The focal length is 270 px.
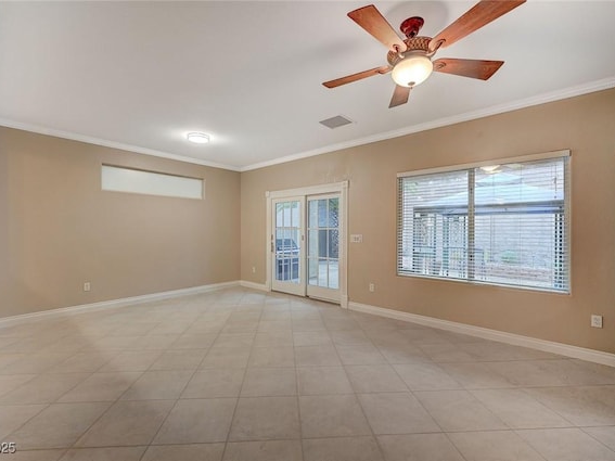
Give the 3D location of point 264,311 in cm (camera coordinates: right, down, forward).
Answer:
(-68, 127, 424)

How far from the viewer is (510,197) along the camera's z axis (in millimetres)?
3127

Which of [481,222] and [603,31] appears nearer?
[603,31]

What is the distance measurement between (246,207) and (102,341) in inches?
143

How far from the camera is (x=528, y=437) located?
5.61 feet

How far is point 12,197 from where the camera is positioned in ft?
11.4

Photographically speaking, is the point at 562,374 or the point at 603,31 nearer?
the point at 603,31

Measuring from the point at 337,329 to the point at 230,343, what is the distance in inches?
53.0

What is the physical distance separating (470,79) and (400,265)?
2.34 meters

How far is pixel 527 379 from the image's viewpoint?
93.6 inches

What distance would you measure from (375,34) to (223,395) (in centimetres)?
272

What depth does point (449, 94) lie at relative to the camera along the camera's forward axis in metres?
2.89

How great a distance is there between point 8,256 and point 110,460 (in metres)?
3.51

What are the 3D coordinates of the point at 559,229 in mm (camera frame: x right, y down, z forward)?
(2568, -12, 2857)

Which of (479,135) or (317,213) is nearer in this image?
(479,135)

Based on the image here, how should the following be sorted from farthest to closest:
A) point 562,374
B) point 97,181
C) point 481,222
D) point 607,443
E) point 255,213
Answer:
point 255,213
point 97,181
point 481,222
point 562,374
point 607,443

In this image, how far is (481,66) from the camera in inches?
75.3

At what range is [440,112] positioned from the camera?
3326 millimetres

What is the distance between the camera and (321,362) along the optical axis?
2.63 metres

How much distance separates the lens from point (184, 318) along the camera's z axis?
387 centimetres

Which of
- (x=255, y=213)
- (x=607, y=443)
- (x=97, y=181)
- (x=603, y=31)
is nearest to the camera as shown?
(x=607, y=443)

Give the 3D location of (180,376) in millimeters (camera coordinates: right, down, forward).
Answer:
(-1101, 1265, 2336)

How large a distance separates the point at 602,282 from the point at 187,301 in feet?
17.8
